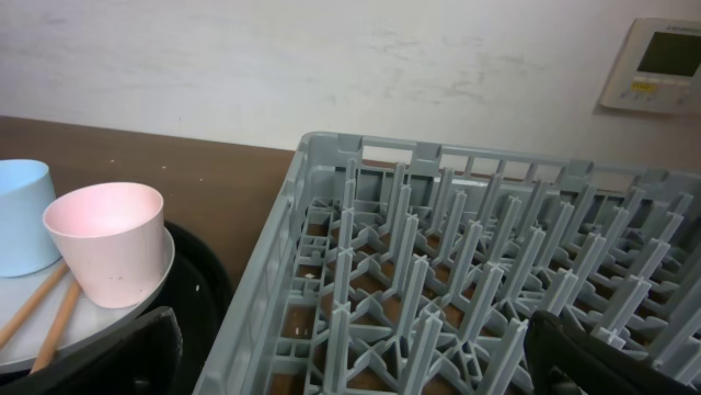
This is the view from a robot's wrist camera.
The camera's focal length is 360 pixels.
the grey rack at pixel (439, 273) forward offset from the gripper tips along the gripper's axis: 23.0cm.
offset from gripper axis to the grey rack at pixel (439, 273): Right: 9.4cm, down: 15.4cm.
